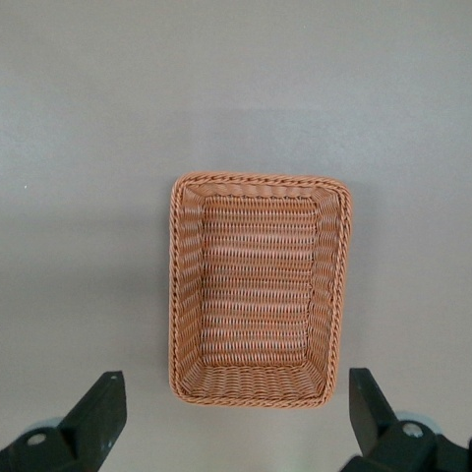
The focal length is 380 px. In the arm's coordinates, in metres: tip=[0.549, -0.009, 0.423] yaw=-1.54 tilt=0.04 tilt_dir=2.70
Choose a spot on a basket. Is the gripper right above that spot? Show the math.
Basket: at (259, 241)
Where the gripper would land: (258, 233)
Gap right in the image ≈ 0.001 m
Gap up in the image ≈ -0.011 m
Image right, in the arm's axes = (cos(yaw), sin(yaw)) = (cos(-1.54), sin(-1.54)) = (0.031, -1.000)
Image up, in the arm's axes = (-sin(yaw), cos(yaw)) = (1.000, 0.031)
Move = gap right × image right + gap up × image up = 0.001 × (0.031, -1.000) + (-0.011) × (1.000, 0.031) = (-0.011, -0.001) m
Goal = tip + move = (0.549, -0.009) + (-0.011, -0.001) = (0.538, -0.010) m
Distance to move = √((-0.011)² + (-0.001)²) = 0.011 m
Lined up (within 0.02 m)? 0.011 < 0.02, so yes
